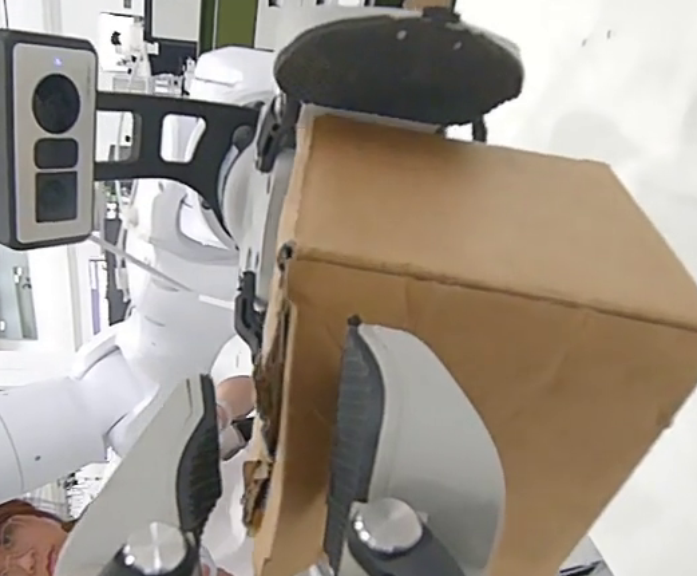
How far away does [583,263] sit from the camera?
0.140 meters

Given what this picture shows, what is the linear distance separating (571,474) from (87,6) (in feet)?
21.612

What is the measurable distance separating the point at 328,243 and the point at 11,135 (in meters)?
0.122

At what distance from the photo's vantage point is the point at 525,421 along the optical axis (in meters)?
0.145

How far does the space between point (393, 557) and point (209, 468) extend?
0.042 meters

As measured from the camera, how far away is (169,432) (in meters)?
0.105

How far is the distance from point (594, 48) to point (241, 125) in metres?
0.251

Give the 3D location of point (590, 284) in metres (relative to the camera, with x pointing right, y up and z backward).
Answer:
(0.048, 0.001, -0.133)

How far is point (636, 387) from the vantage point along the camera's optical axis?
0.455 feet

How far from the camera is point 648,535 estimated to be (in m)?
0.349

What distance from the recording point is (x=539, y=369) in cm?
13.7

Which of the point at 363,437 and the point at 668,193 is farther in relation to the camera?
the point at 668,193

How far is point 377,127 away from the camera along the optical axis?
0.588 ft

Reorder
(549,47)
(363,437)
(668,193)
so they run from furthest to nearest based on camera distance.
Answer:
(549,47), (668,193), (363,437)

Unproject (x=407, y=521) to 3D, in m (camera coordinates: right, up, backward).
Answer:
(0.008, -0.031, -0.084)

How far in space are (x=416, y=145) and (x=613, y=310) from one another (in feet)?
0.229

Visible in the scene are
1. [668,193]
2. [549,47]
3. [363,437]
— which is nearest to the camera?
[363,437]

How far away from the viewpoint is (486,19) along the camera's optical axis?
541 millimetres

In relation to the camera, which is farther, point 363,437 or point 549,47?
point 549,47

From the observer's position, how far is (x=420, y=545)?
0.080m

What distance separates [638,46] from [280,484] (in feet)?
1.122

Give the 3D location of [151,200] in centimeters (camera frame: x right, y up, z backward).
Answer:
(-11.4, 5.1, -36.4)
